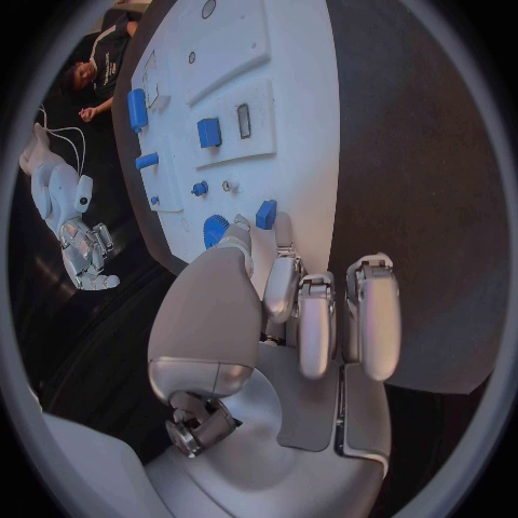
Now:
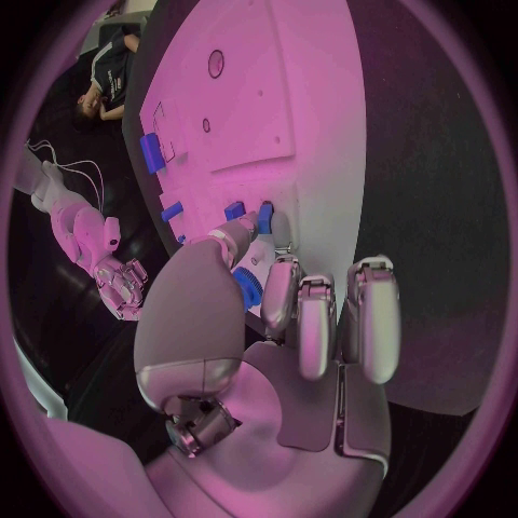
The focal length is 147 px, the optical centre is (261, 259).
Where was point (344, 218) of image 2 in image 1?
[325, 105]
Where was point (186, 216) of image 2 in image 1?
[161, 170]
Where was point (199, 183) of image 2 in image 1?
[177, 125]
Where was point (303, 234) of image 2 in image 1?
[282, 138]
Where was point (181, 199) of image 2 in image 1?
[158, 149]
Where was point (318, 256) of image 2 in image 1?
[301, 162]
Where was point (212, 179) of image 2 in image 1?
[190, 113]
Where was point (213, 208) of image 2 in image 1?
[188, 147]
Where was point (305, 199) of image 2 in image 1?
[282, 95]
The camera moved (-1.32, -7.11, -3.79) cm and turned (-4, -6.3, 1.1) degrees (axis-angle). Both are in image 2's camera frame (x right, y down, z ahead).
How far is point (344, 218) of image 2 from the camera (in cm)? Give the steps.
Match in image 1: (325, 105)
Lens distortion: too large to triangulate
Estimated depth ≈ 10.6 cm
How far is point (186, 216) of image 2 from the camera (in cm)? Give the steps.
Match in image 1: (161, 170)
Lens distortion: too large to triangulate
Estimated depth ≈ 24.4 cm
